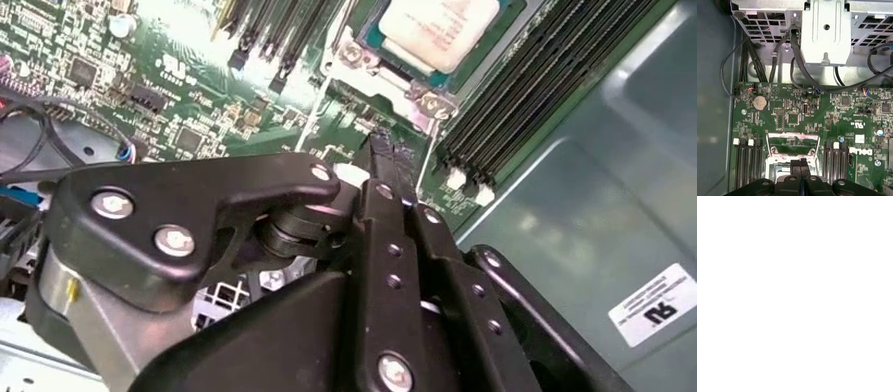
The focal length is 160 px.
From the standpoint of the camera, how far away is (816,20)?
6.24 inches

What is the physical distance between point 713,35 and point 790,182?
0.168m

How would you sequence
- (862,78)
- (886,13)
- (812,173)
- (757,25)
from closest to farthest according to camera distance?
(886,13) < (757,25) < (812,173) < (862,78)

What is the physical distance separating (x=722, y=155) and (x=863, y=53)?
25.5 centimetres

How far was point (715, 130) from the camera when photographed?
19.0 centimetres

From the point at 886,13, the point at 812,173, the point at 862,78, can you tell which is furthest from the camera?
the point at 862,78

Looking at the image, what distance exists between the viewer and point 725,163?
0.221 m

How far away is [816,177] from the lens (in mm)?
109

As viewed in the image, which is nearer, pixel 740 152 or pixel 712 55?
pixel 712 55

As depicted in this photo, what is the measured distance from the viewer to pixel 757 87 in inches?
9.36

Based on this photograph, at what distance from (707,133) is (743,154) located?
0.243 ft

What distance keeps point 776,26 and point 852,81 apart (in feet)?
0.449

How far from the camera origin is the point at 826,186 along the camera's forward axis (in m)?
0.096

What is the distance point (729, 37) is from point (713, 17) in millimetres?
43

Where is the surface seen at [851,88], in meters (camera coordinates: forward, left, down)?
(0.229, -0.078, -0.013)

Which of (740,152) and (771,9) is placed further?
(740,152)

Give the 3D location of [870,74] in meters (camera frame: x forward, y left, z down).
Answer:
(0.251, -0.115, -0.036)

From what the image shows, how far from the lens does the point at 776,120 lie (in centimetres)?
23.4

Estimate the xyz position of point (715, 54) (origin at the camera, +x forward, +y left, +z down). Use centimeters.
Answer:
(18.4, 9.1, -5.0)

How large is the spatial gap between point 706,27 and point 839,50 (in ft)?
0.445

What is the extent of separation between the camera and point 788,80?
251 mm

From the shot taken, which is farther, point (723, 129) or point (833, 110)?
point (833, 110)

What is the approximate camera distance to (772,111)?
0.235 m
